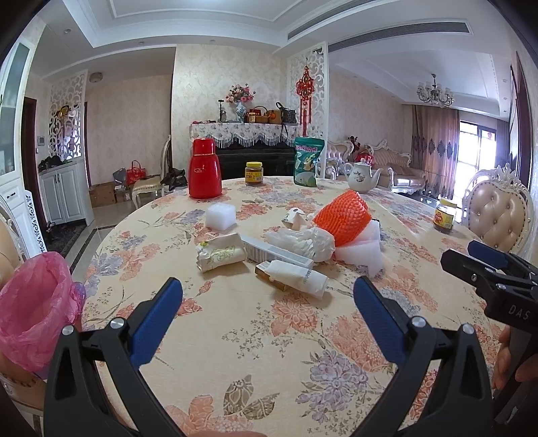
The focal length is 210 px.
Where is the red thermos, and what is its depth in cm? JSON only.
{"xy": [204, 168], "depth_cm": 75.2}
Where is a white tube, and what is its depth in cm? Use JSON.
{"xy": [299, 277], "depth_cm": 29.7}
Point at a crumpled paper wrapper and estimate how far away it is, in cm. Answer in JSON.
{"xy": [220, 254], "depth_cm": 35.8}
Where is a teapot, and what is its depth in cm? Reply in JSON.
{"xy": [361, 176], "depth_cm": 91.1}
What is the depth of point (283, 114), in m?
2.751
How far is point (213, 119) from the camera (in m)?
2.597
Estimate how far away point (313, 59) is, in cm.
221.4
